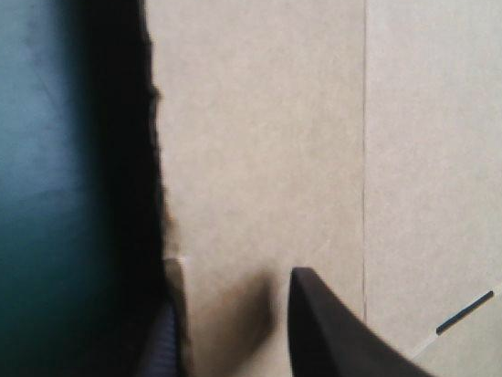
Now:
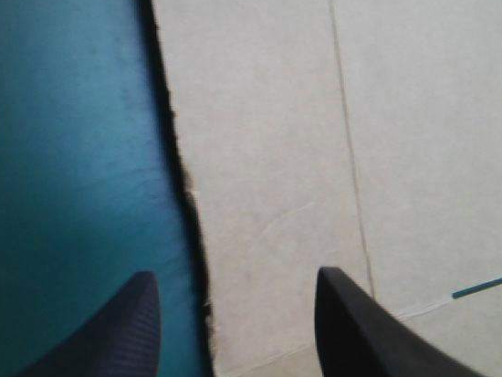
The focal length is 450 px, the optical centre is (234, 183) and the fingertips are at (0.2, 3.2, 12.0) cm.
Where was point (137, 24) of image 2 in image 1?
out of view
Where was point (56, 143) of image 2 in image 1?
out of view
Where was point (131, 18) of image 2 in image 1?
out of view
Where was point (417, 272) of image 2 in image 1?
[409, 308]
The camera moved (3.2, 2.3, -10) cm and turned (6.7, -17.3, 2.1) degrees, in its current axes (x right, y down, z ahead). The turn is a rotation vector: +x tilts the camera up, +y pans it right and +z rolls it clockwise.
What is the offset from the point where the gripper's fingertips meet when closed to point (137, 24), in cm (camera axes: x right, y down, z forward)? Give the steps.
In image 1: out of view, so can't triangulate
Depth by eye ≈ 20.6 cm
Right of the camera = (x - centre x) × depth / focal length = (137 - 234) × 20.6 / 450 = -4.4 cm
Down from the camera = (y - centre y) × depth / focal length = (24 - 183) × 20.6 / 450 = -7.3 cm
From the fingertips = (right, down, depth) - fingertips = (-4.4, -7.3, 20.6) - (0.2, 3.2, 12.0) = (-4.6, -10.5, 8.6) cm
Between the fingers? no
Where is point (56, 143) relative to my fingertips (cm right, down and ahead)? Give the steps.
In image 1: out of view, so can't triangulate
Depth by eye ≈ 19.6 cm
Right of the camera = (x - centre x) × depth / focal length = (56 - 234) × 19.6 / 450 = -7.8 cm
Down from the camera = (y - centre y) × depth / focal length = (143 - 183) × 19.6 / 450 = -1.7 cm
From the fingertips = (right, down, depth) - fingertips = (-7.8, -1.7, 19.6) - (0.2, 3.2, 12.0) = (-8.0, -4.9, 7.6) cm
Between the fingers? no
